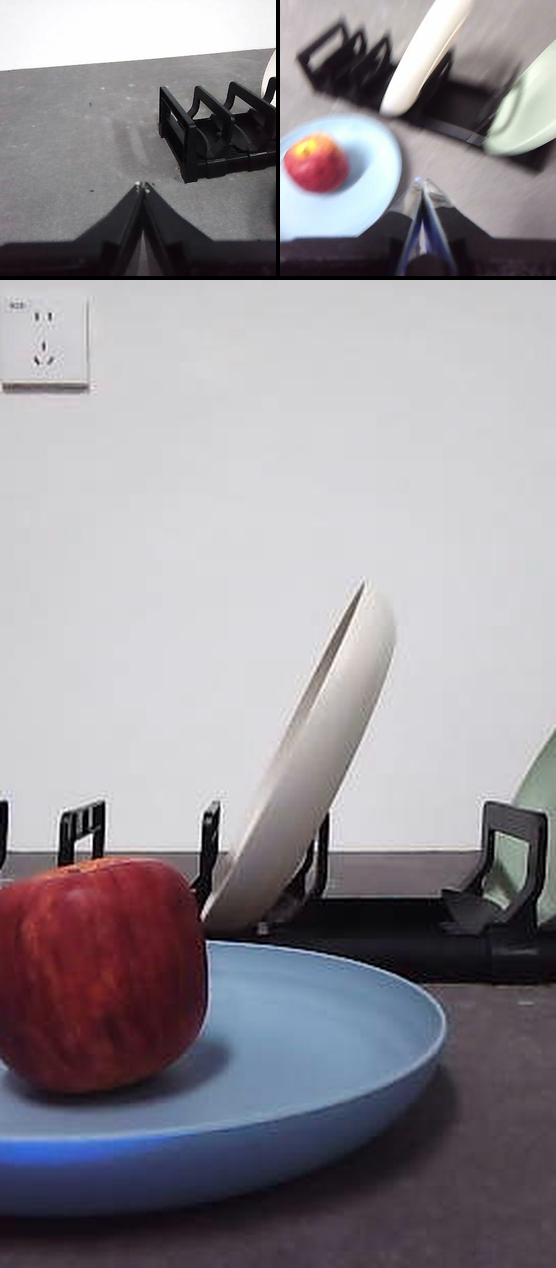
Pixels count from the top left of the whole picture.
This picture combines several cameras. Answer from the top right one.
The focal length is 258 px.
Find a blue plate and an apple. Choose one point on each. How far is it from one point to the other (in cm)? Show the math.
Blue plate: pixel (358, 196), depth ≈ 33.9 cm
Apple: pixel (315, 162), depth ≈ 30.0 cm
Offset across the image ≈ 6.3 cm
Depth offset = 33.9 - 30.0 = 3.9 cm
Distance = √(offset across the image² + depth offset²) = √(6.3² + 3.9²) = 7.4 cm
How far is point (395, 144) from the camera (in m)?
0.391
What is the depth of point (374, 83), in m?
0.466
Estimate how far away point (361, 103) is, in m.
0.430
